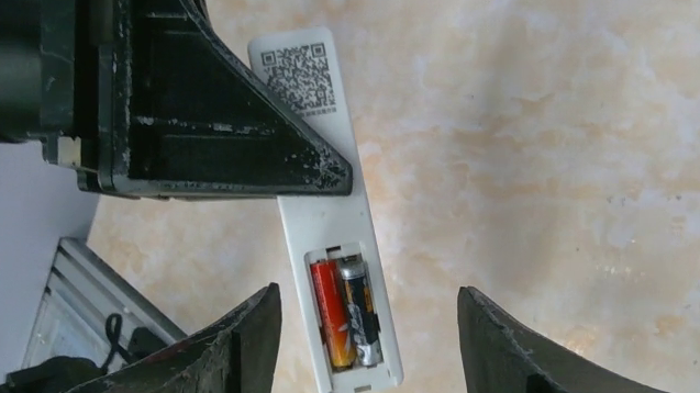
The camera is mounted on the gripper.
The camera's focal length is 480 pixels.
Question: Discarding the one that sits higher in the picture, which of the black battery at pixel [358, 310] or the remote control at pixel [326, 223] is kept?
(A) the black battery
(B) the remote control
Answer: A

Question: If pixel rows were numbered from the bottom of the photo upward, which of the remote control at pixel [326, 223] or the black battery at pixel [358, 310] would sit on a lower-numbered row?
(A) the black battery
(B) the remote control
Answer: A

